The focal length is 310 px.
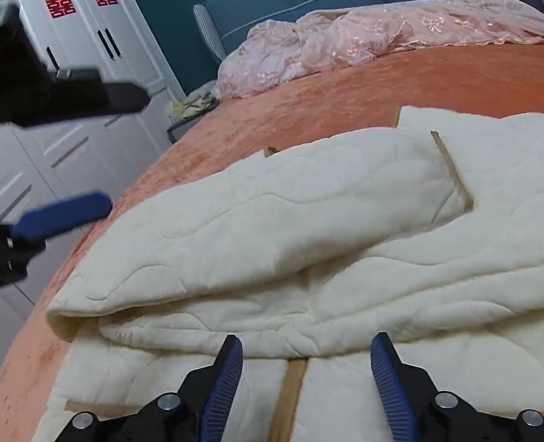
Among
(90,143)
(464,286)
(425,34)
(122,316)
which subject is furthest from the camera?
(90,143)

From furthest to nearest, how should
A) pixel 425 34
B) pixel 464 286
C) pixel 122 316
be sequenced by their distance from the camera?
pixel 425 34, pixel 122 316, pixel 464 286

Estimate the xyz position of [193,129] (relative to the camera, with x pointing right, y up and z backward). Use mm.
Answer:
(-280, 327, -1037)

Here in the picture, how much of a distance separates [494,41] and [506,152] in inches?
42.12

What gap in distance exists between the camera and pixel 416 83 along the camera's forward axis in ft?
1.728

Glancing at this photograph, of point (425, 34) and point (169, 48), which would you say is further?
point (169, 48)

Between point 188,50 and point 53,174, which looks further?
point 188,50

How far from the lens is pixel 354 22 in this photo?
1024 millimetres

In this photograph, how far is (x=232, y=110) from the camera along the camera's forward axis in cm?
104.2

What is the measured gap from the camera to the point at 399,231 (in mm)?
156

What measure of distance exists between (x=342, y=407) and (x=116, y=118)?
5.689ft

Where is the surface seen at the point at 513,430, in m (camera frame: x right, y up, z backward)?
(0.062, -0.052, -0.047)

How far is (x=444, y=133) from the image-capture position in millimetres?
218

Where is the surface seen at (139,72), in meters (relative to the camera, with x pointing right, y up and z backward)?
(-0.835, 0.942, -1.631)

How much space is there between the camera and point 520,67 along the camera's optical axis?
456 mm

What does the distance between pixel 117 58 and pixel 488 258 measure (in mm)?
1977

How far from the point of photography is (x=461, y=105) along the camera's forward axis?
36.3 centimetres

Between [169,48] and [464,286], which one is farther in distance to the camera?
[169,48]

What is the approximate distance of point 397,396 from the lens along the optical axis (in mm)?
71

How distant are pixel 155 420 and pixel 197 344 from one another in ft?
0.338

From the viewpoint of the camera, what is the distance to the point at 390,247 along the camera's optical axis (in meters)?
0.148

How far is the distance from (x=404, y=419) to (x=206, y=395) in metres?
0.056

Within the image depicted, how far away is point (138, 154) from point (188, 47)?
0.792 m
